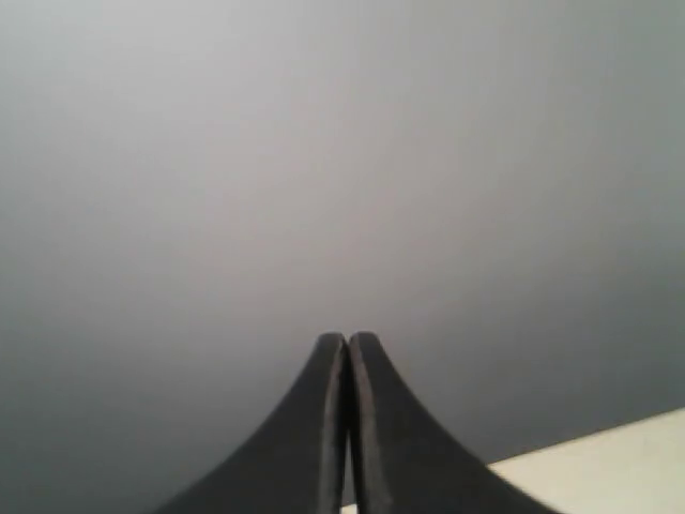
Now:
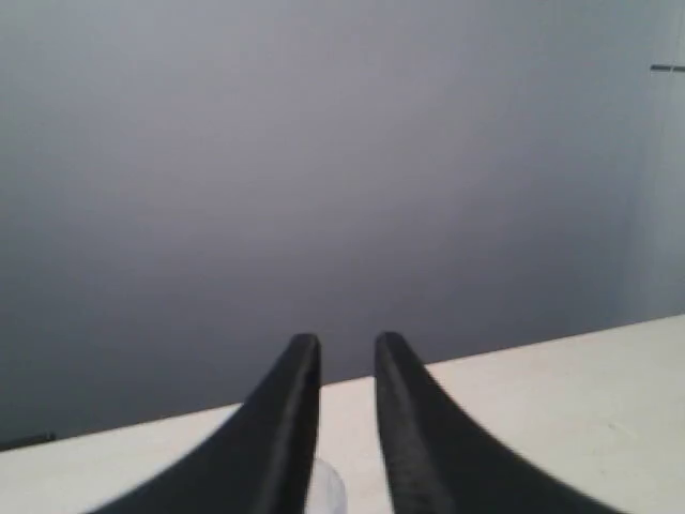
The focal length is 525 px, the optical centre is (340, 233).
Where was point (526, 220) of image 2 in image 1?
[614, 274]
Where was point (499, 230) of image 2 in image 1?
[586, 288]
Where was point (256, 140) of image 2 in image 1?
[334, 237]
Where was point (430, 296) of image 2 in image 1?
[521, 360]
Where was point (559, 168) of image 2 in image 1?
[645, 219]
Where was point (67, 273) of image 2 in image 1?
[179, 375]
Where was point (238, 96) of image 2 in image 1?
[314, 201]
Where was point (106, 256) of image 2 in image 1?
[210, 357]
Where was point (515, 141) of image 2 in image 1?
[594, 200]
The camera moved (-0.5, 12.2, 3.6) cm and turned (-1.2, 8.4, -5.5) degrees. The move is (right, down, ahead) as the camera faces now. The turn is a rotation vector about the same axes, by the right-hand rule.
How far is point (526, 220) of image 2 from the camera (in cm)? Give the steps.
Same point in image 1: (614, 274)
Lens distortion: small
Without the rotation = (614, 274) rotated by (1.2, -8.4, 5.5) degrees = (518, 282)
Shift in y = 282 - 220 = 62 px
Pixels from centre = 282 - 233 = 49 px
Depth = (focal length × move down - pixels from centre × move ahead) / shift = (525 × 12.2 - 49 × 3.6) / 62 = (6405 - 176.4) / 62 = 6228.6 / 62 = 100.5 cm
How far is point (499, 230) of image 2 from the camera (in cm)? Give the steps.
Same point in image 1: (586, 288)
Lens distortion: small
Without the rotation = (586, 288) rotated by (1.2, -8.4, 5.5) degrees = (492, 293)
Shift in y = 293 - 230 = 63 px
Pixels from centre = 293 - 233 = 60 px
Depth = (focal length × move down - pixels from centre × move ahead) / shift = (525 × 12.2 - 60 × 3.6) / 63 = (6405 - 216) / 63 = 6189 / 63 = 98.2 cm
